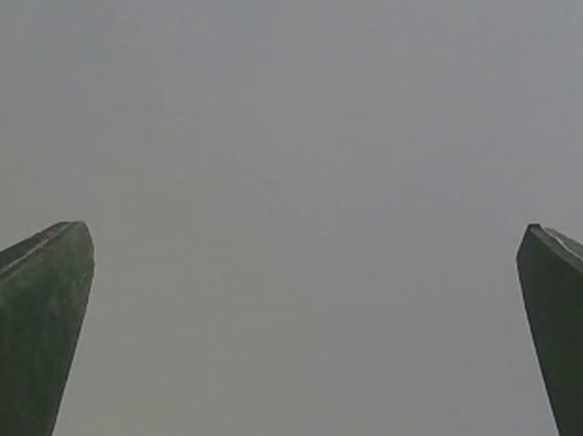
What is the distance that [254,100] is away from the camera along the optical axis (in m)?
0.509

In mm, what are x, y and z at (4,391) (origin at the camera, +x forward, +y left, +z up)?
(113, 42, -26)

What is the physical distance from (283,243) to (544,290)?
0.446 meters

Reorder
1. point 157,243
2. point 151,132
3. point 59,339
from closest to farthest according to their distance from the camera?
1. point 59,339
2. point 151,132
3. point 157,243

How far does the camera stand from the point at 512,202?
60.6 cm

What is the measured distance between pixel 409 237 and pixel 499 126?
11.5cm

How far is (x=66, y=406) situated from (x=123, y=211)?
7.52 inches

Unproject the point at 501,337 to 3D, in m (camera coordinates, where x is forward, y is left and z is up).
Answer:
(0.690, -0.195, -0.110)

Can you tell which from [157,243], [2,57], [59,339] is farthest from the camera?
[157,243]

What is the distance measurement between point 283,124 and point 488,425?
0.413m

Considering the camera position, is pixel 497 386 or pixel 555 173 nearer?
pixel 555 173

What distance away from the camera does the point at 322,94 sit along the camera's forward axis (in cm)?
51.8

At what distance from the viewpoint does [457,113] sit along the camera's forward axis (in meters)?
0.551

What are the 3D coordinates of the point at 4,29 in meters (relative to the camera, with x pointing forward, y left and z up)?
(0.448, 0.176, 0.116)

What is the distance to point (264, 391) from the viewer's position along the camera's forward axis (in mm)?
660

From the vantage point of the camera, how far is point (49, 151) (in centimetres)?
49.6

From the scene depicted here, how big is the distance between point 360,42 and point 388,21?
24 mm

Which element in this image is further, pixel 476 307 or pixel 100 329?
pixel 476 307

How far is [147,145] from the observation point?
51.0cm

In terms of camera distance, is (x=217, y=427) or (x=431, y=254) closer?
(x=431, y=254)

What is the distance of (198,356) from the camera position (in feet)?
2.037

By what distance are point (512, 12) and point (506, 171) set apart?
0.134 meters

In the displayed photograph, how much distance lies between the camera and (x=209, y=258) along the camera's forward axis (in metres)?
0.571
